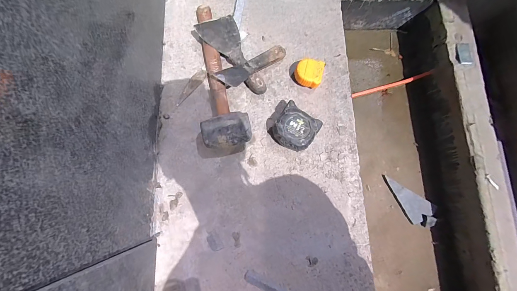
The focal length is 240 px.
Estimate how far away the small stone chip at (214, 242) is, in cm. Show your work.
Edges: (209, 233), (219, 250)
True span ≈ 3.8 cm
Span in the image = sqrt((219 - 209)^2 + (250 - 233)^2) = 20 px
Depth = focal length * true span / span in the image = 240 * 3.8 / 20 = 45.6 cm
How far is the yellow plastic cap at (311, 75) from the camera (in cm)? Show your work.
Edges: (312, 58), (305, 87)
True span ≈ 6.3 cm
Span in the image = sqrt((312 - 305)^2 + (87 - 58)^2) = 30 px
Depth = focal length * true span / span in the image = 240 * 6.3 / 30 = 50.4 cm
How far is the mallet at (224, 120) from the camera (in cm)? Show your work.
Edges: (199, 6), (228, 148)
True span ≈ 30.7 cm
Span in the image = sqrt((228 - 199)^2 + (148 - 6)^2) = 145 px
Depth = focal length * true span / span in the image = 240 * 30.7 / 145 = 50.8 cm
